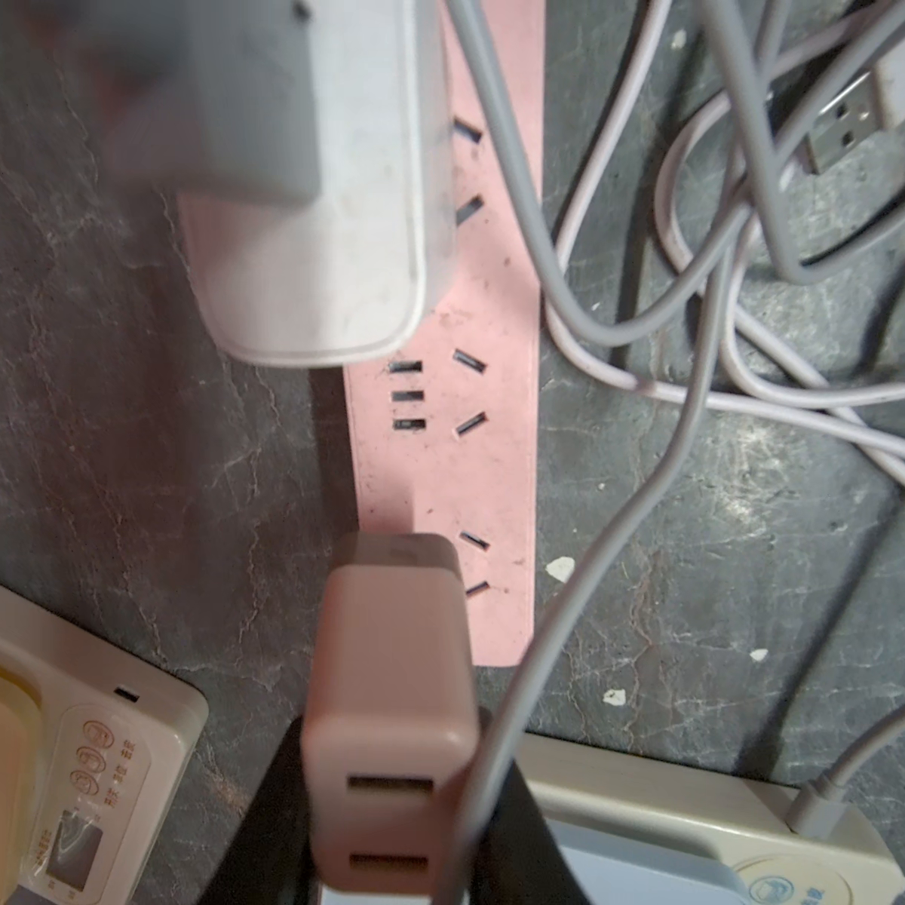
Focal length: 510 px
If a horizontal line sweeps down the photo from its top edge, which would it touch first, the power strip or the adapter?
The power strip
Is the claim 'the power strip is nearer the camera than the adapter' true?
No
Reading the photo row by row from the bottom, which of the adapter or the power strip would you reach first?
The adapter
